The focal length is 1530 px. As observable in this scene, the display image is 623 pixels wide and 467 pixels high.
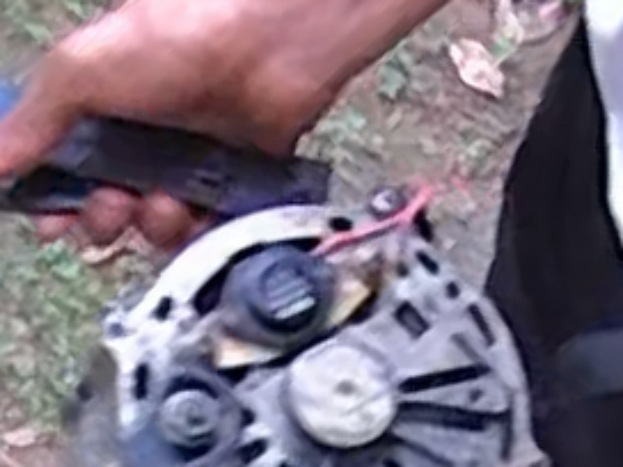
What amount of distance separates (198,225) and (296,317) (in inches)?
3.08

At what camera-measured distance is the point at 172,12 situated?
502mm

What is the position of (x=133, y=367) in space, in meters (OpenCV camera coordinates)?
(-0.056, 0.042, 0.480)

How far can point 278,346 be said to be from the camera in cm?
48.5

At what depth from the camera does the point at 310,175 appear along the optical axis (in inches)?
21.84

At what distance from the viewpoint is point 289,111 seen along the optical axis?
0.518 meters

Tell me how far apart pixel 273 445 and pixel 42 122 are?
13.1 centimetres

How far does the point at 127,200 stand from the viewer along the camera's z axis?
0.537 meters

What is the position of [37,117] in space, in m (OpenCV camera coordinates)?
(-0.090, -0.038, 0.506)

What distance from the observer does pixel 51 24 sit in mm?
1571

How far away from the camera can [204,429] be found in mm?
463

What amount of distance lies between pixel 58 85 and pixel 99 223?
6.3cm

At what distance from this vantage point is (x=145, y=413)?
47.3 cm

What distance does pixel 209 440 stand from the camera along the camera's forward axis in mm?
466

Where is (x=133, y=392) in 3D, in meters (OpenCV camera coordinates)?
(-0.055, 0.050, 0.477)

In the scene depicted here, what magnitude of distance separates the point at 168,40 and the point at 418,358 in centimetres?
13.3
